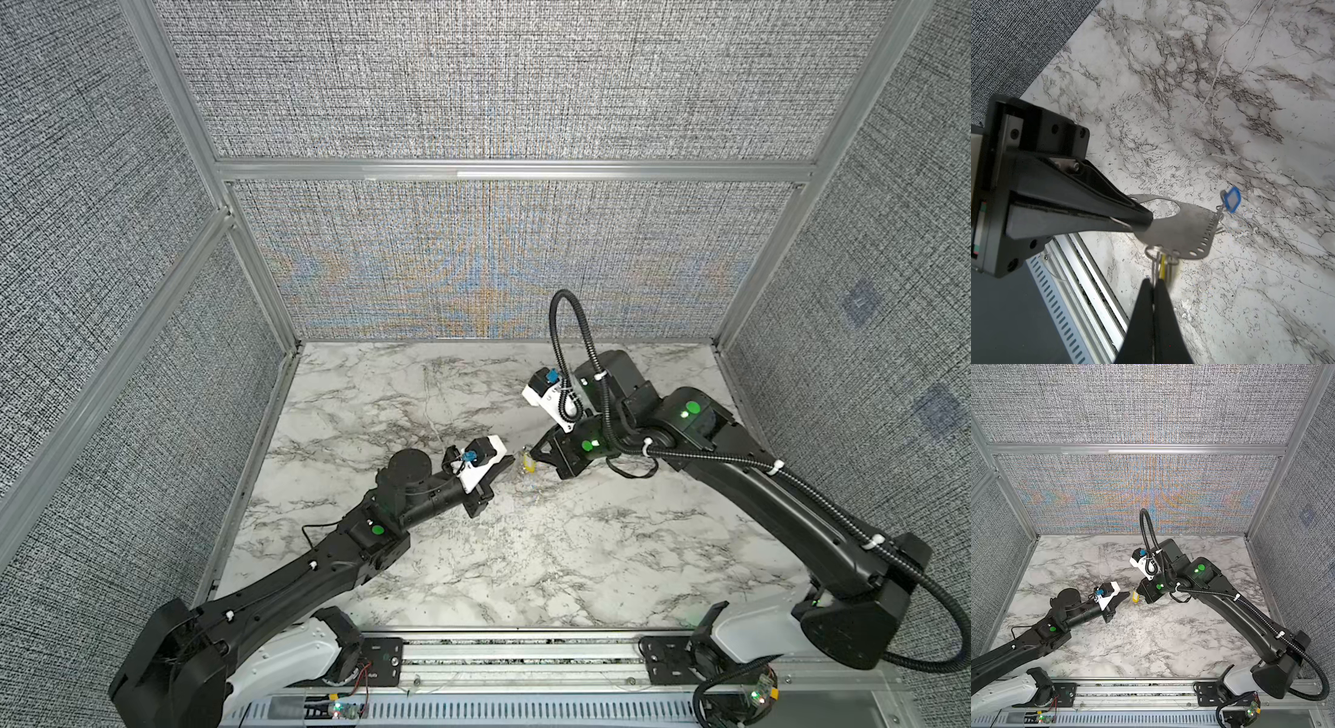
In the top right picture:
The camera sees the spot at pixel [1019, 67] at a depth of 54.7 centimetres.
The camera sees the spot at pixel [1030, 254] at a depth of 14.9 centimetres.
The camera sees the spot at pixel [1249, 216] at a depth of 32.8 centimetres.
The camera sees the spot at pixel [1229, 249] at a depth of 33.1 centimetres.
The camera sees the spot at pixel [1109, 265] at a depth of 39.4 centimetres.
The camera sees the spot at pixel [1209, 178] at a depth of 35.8 centimetres.
